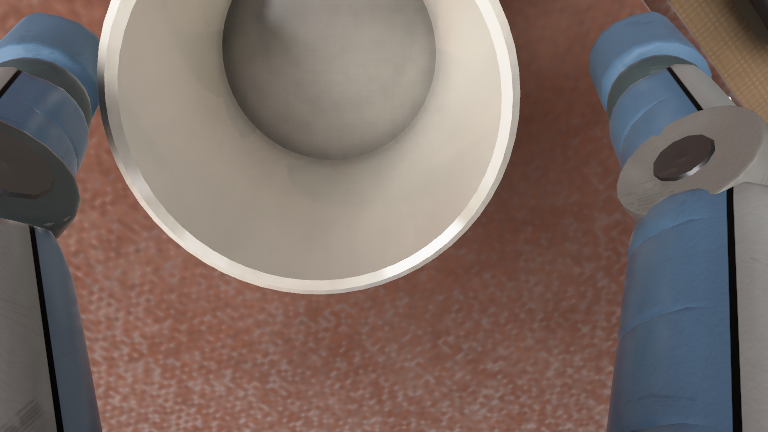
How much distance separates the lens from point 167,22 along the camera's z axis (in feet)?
0.43

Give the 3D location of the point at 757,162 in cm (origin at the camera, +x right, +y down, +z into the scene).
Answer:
(4.7, -0.7, 6.7)

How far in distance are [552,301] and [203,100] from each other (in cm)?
17.6

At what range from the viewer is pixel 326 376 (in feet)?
0.86

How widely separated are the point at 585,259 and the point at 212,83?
0.17 metres

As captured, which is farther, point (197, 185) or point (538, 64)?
point (538, 64)

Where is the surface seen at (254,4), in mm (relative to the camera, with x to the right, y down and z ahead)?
(-45, -74, 189)

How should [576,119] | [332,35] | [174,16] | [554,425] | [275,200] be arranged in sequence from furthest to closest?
1. [554,425]
2. [576,119]
3. [332,35]
4. [275,200]
5. [174,16]

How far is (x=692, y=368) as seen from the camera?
0.178 ft

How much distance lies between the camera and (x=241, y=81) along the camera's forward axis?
19.9 centimetres

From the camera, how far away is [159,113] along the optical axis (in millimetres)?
135

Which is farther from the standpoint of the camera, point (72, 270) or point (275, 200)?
point (72, 270)

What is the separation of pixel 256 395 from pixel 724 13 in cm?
70.7

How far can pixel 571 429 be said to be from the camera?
28.6 cm

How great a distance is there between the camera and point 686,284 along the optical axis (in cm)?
6.1

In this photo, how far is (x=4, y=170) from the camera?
0.230ft

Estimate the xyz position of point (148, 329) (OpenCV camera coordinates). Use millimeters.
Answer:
(-108, 52, 246)

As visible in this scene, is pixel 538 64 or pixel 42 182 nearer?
pixel 42 182

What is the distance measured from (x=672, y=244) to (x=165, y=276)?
0.22m

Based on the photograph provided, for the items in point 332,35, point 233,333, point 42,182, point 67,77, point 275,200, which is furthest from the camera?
point 233,333

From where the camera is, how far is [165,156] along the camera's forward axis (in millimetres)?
133
